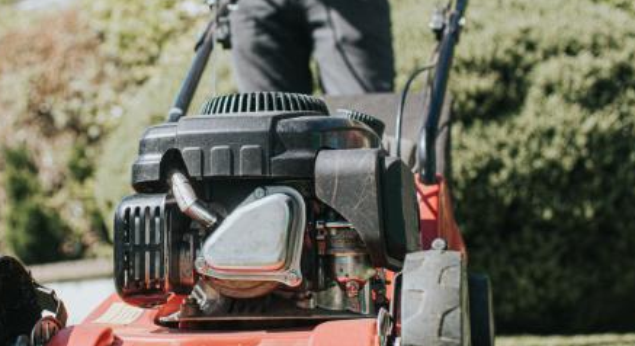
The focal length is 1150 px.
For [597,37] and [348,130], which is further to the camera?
[597,37]

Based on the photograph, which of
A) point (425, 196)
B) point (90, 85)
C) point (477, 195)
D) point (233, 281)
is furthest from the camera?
point (90, 85)

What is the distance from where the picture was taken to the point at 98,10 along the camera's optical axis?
7391mm

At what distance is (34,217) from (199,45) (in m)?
4.75

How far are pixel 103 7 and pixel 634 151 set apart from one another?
3.72 m

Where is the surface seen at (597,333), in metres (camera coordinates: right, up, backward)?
(1.36, -0.78, -5.75)

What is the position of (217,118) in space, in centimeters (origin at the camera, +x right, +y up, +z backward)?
(-20, 11, -228)

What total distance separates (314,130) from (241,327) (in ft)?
1.51

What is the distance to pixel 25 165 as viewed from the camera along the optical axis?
25.5 feet

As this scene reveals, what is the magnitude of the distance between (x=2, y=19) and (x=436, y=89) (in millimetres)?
6675

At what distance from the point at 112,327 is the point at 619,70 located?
330cm

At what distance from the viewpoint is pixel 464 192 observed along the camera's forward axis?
4.95m

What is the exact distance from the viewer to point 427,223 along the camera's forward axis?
9.05ft

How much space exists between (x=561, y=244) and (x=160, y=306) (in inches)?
116

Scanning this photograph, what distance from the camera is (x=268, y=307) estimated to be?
2.38m

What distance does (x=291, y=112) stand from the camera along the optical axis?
228 centimetres

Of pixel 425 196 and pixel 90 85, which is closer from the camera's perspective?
pixel 425 196

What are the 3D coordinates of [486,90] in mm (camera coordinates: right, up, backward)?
(721, 354, -5021)

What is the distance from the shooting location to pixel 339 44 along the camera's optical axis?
10.7ft

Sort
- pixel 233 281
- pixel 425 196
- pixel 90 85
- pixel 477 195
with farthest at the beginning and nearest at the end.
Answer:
pixel 90 85, pixel 477 195, pixel 425 196, pixel 233 281

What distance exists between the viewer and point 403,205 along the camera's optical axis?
2265 mm

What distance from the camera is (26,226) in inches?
295
